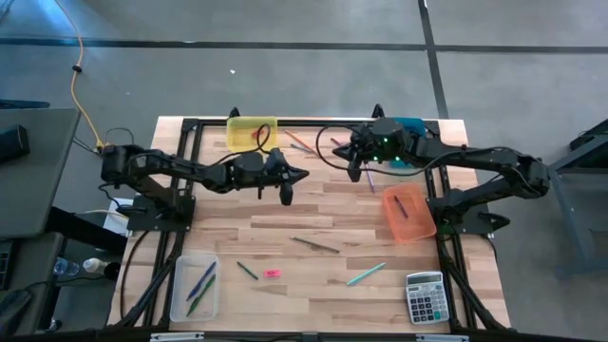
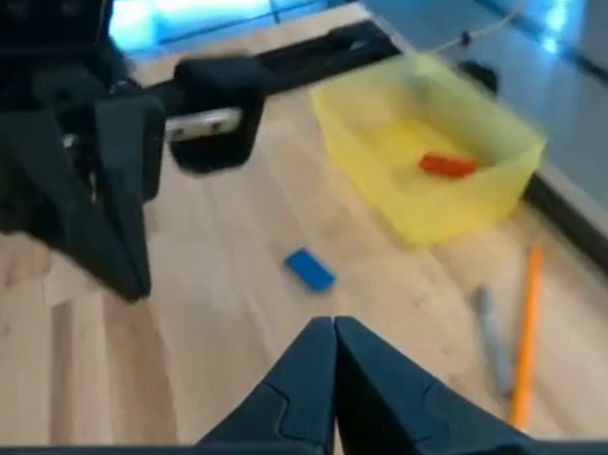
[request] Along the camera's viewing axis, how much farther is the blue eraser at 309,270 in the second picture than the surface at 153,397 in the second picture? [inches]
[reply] 2.4 inches
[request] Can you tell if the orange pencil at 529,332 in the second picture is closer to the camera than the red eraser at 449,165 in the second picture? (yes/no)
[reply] Yes
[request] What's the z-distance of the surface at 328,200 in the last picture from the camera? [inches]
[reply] 19.0 inches
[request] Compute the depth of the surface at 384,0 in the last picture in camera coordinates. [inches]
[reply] 113.6 inches
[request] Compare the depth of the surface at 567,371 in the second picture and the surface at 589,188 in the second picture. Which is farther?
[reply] The surface at 589,188 in the second picture
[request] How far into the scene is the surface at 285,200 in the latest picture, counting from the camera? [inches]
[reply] 19.3 inches
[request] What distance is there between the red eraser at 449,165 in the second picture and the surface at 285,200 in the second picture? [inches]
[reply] 6.1 inches
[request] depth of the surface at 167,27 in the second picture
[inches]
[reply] 112.7 inches
